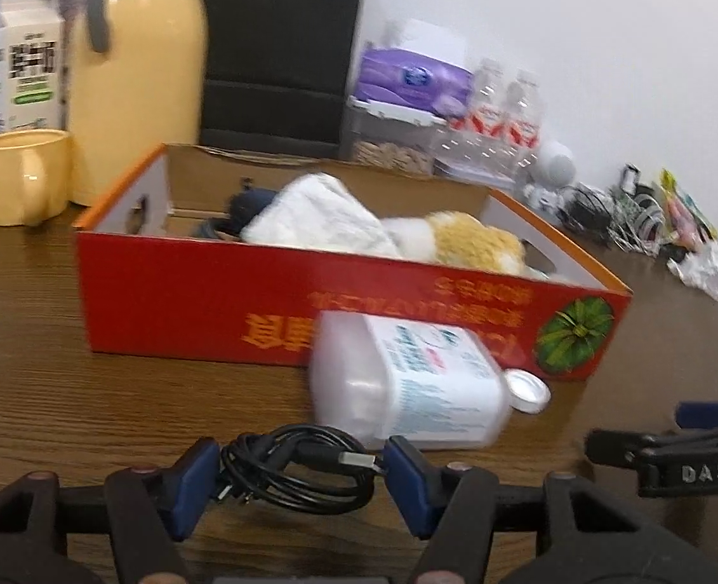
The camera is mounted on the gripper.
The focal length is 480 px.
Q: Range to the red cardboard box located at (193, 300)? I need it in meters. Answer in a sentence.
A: Relative to the camera, the red cardboard box located at (193, 300) sits at a depth of 0.22 m.
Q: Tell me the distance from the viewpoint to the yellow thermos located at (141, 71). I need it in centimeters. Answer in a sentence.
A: The distance from the camera to the yellow thermos located at (141, 71) is 37 cm.
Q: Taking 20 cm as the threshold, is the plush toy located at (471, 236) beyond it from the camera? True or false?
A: True.
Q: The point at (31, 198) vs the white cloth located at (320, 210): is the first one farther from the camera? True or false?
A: True.
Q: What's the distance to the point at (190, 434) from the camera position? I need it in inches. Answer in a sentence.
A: The point at (190, 434) sits 8 in from the camera.
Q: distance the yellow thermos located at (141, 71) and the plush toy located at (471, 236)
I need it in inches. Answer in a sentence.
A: The real-world distance between the yellow thermos located at (141, 71) and the plush toy located at (471, 236) is approximately 13 in.
